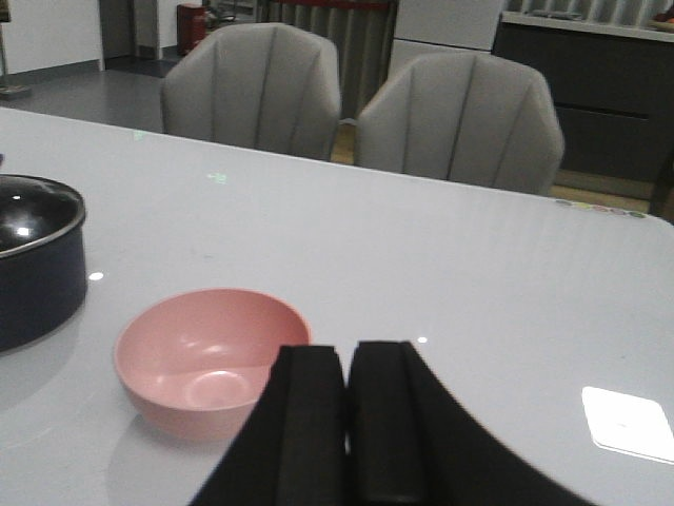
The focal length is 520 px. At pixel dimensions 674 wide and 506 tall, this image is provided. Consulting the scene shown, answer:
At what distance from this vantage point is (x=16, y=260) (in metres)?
0.383

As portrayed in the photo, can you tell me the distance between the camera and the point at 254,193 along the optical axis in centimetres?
76.5

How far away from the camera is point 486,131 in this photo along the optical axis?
1263 millimetres

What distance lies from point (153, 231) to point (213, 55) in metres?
0.898

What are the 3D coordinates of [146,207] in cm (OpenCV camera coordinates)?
(-24.8, -4.5, 69.0)

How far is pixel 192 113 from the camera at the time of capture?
137.9 centimetres

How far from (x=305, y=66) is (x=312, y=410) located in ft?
4.419

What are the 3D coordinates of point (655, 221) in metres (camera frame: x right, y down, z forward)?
(0.499, -0.030, 0.811)

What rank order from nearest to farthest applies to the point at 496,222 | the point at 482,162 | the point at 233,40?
1. the point at 496,222
2. the point at 482,162
3. the point at 233,40

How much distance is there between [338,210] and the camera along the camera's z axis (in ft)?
2.426

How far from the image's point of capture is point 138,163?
82.6 cm

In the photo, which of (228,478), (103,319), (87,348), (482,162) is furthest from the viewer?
(482,162)

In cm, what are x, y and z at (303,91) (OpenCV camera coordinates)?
(-7.8, -38.7, 134.4)

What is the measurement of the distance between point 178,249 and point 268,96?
0.910 meters

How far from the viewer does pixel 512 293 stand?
1.902ft

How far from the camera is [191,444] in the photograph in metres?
0.356

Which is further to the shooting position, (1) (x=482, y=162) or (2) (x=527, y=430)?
(1) (x=482, y=162)

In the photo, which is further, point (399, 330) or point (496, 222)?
point (496, 222)

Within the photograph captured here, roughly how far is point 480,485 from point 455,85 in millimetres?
1315

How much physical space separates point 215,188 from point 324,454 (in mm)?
716

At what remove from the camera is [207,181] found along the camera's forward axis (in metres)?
0.790

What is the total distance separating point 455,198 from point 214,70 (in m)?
0.854

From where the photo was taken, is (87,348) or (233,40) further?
(233,40)
